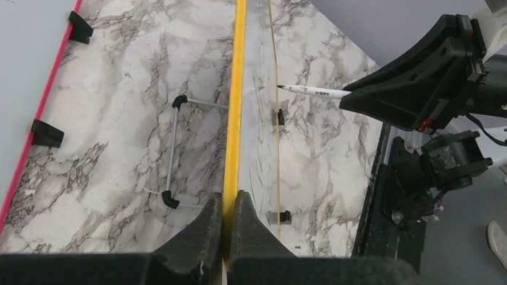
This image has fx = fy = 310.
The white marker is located 24.4 cm from the end effector's fingertips.
